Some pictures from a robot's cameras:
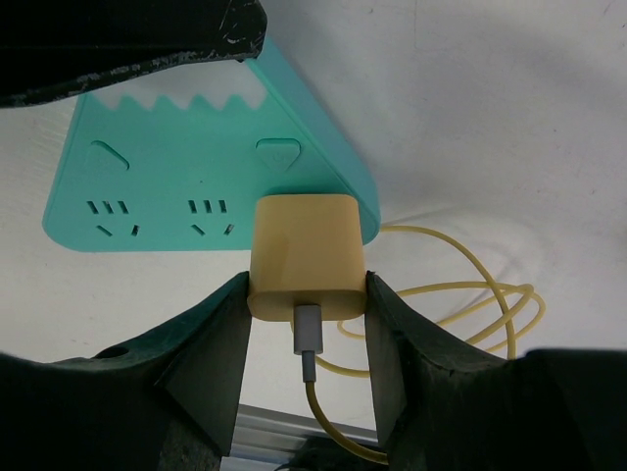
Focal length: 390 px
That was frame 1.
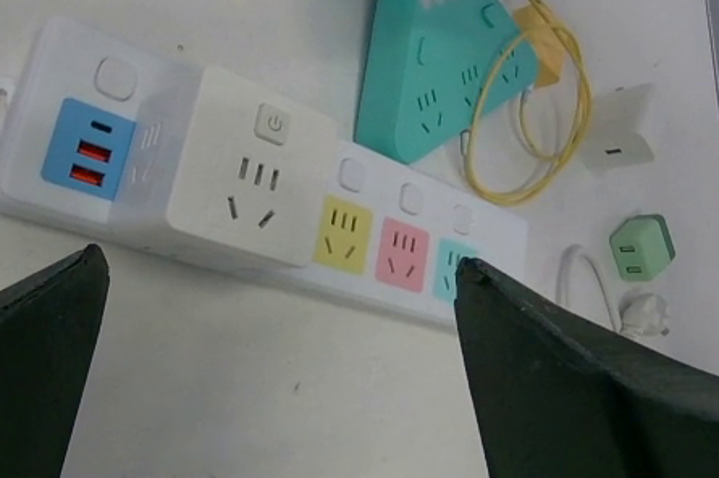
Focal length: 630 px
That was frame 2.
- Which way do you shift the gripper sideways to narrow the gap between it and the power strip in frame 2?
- left
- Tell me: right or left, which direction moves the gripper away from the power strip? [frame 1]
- right
